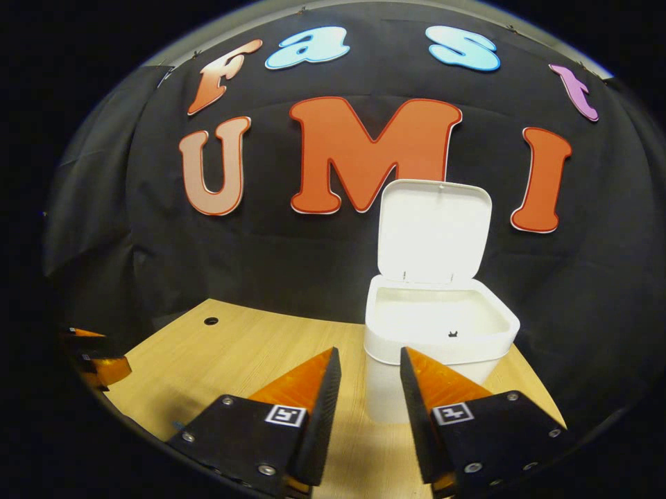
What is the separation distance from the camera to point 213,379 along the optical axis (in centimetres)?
39.2

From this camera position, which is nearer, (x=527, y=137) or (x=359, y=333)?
(x=527, y=137)

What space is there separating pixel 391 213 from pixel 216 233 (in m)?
0.522

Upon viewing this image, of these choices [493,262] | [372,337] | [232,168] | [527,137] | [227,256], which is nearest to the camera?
[372,337]

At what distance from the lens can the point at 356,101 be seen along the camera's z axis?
0.351 m

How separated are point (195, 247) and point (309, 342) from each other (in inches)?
20.50

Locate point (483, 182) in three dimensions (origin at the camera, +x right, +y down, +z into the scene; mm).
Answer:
(303, -162, 361)

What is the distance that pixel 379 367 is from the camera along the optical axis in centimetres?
22.2

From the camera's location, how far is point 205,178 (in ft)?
1.714

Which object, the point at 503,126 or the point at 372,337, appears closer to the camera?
the point at 372,337

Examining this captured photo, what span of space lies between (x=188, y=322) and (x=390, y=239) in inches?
29.13

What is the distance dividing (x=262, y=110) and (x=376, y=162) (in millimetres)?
308

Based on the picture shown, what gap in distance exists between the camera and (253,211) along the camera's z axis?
0.532 metres

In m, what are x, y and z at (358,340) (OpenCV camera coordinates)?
(0.063, 0.286, 0.567)

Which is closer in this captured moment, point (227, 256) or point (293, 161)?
point (293, 161)

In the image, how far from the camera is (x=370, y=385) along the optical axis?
247 millimetres

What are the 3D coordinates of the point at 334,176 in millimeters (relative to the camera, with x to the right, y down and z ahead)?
(0, -171, 437)

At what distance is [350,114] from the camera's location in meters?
0.365

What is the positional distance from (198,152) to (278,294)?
54.7cm

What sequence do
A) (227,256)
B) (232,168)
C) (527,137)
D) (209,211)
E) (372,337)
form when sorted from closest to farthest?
(372,337), (527,137), (232,168), (209,211), (227,256)

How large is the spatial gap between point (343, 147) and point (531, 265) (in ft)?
1.838

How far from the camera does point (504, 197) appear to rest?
14.15 inches

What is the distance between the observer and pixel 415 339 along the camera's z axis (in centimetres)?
19.6
